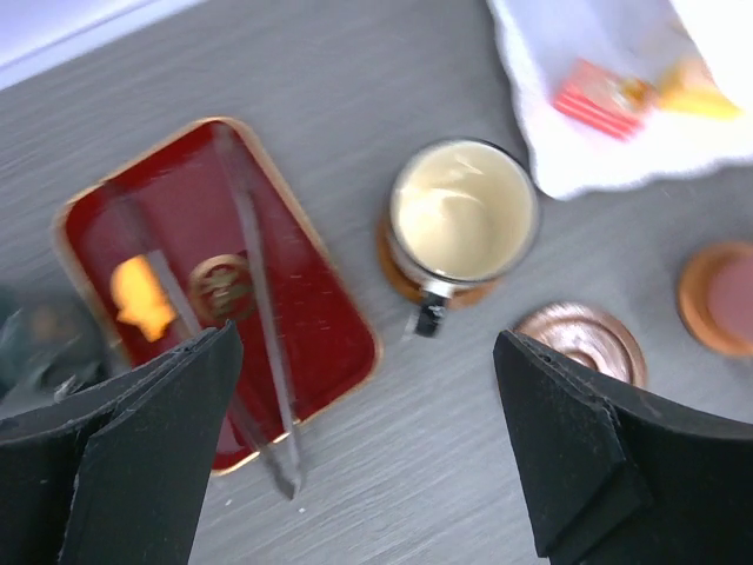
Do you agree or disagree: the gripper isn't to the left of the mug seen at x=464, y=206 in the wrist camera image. Disagree
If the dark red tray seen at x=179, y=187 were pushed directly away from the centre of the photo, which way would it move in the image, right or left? Left
